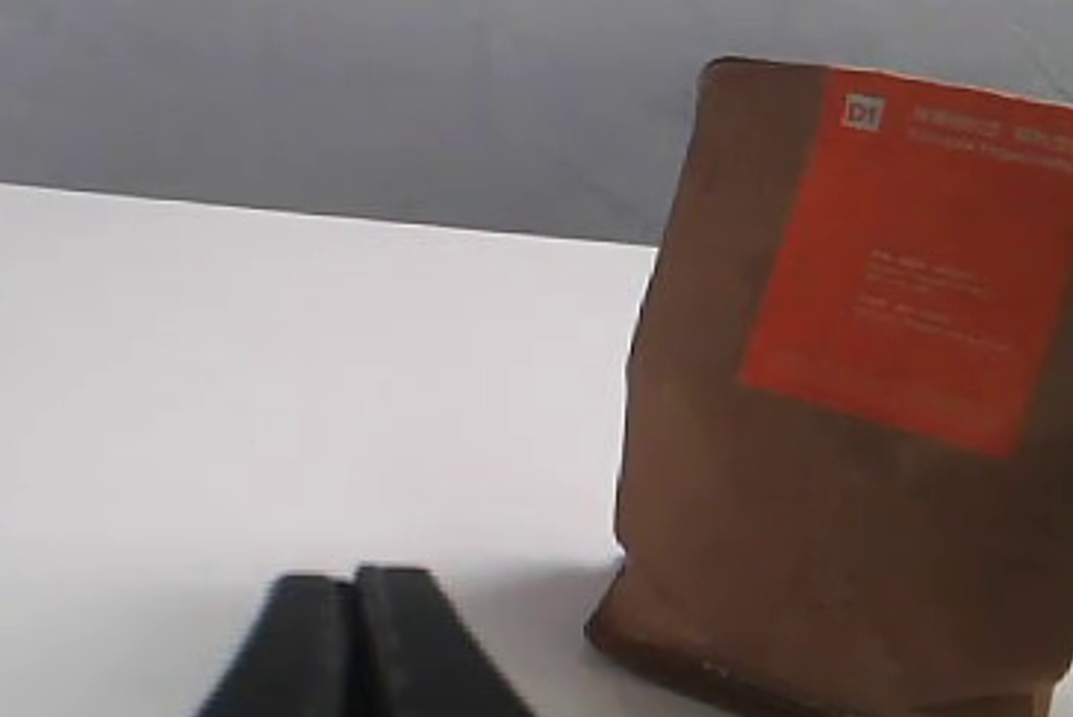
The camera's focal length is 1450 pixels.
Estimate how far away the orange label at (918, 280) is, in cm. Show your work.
Actual span ≈ 7.9 cm
Opposite edges: (875, 419), (978, 93)
Apparent span = sqrt((978 - 875)^2 + (419 - 93)^2) = 342 px
Distance from the camera = focal length * actual span / apparent span = 1450 * 7.9 / 342 = 33.5 cm
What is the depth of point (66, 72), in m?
0.86
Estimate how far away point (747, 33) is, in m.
0.80
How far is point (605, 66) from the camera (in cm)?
81.5
